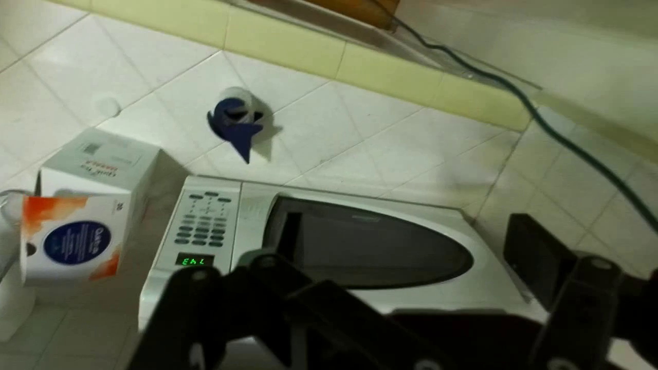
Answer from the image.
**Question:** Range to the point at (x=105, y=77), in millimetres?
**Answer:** 505 mm

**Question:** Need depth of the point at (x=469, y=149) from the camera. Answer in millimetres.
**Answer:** 639 mm

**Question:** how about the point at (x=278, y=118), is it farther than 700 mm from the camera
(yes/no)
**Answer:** No

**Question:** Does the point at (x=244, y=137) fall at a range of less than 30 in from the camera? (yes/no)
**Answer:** Yes

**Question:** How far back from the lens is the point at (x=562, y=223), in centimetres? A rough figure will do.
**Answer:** 53 cm

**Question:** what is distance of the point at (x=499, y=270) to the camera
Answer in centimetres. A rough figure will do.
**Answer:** 47 cm

